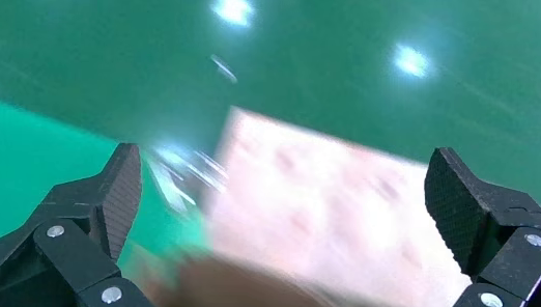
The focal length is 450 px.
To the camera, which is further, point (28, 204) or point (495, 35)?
point (495, 35)

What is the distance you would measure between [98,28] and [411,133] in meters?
0.392

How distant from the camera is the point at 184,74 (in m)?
0.523

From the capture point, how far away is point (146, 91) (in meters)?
0.505

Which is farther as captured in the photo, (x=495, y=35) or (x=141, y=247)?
(x=495, y=35)

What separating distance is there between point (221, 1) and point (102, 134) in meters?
0.230

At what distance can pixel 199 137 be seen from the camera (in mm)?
491

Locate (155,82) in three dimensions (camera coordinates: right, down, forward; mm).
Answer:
(-131, -81, 511)

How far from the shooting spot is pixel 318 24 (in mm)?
575

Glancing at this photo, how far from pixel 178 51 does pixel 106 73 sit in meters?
0.087

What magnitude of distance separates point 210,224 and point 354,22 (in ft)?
1.058

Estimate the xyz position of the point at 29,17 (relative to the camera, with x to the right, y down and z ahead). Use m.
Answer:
(-0.289, -0.163, 0.525)

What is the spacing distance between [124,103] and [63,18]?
145 millimetres

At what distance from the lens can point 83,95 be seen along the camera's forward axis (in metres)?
0.489

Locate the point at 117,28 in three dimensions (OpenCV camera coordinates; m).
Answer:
(-0.186, -0.152, 0.537)

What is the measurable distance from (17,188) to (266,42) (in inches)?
12.67

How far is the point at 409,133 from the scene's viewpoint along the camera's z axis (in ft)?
1.731

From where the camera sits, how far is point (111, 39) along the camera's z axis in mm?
530

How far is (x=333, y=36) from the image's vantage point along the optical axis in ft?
1.867

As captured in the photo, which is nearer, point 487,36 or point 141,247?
point 141,247

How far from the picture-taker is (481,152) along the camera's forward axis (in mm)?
528
